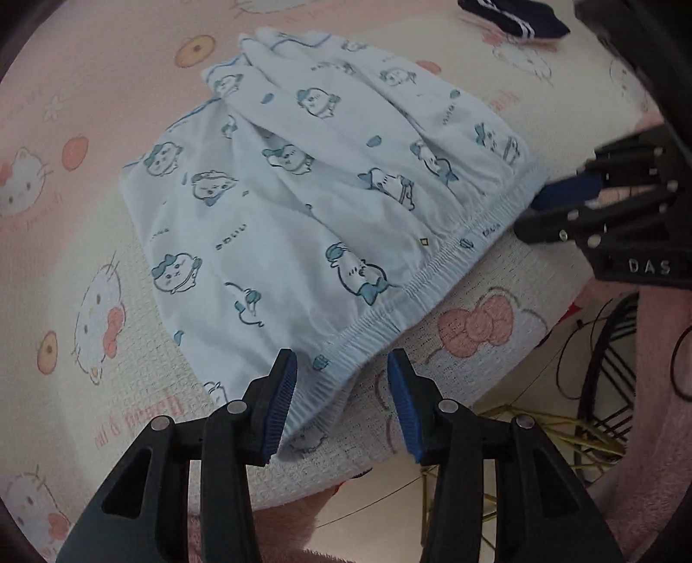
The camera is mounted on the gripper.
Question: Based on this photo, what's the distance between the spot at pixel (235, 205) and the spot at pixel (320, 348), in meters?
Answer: ~0.103m

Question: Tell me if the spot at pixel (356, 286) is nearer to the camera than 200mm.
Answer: yes

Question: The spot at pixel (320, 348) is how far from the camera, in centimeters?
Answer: ~12.8cm

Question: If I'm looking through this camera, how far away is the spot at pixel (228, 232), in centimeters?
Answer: ~15.0cm

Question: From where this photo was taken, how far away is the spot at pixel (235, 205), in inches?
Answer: ~6.1in

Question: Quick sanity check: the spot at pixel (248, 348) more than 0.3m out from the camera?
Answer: no

